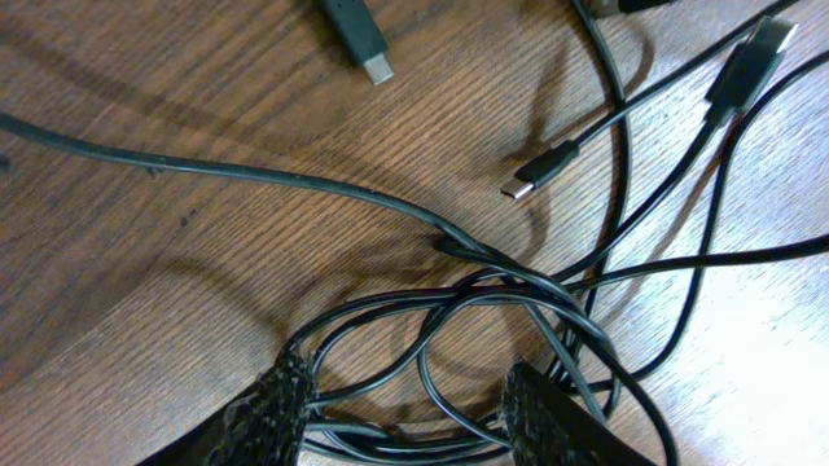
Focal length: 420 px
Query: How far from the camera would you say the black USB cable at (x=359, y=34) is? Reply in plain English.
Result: Close to 0.119 m.
